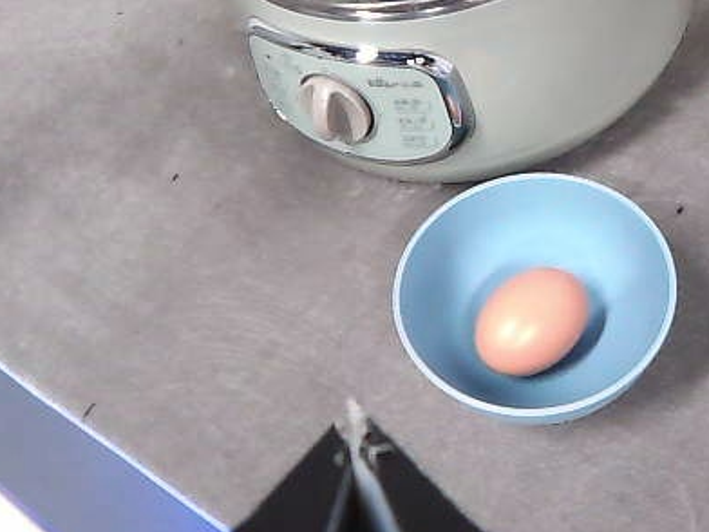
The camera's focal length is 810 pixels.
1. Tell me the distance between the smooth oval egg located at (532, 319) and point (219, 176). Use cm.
About 23.5 centimeters apart.
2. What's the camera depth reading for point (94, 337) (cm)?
It's about 47.1 centimeters away.
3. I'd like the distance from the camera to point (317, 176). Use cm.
Maybe 49.0 centimeters.
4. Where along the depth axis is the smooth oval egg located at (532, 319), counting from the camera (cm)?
Somewhere near 36.3 centimeters.
